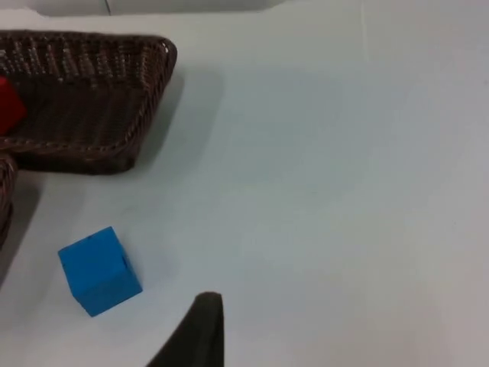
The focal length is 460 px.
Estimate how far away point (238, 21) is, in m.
0.680
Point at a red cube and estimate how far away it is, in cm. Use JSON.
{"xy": [12, 110], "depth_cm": 54.7}
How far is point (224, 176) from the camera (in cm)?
50.2
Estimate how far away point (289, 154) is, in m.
0.513
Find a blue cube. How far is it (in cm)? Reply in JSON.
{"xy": [102, 280], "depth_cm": 38.5}
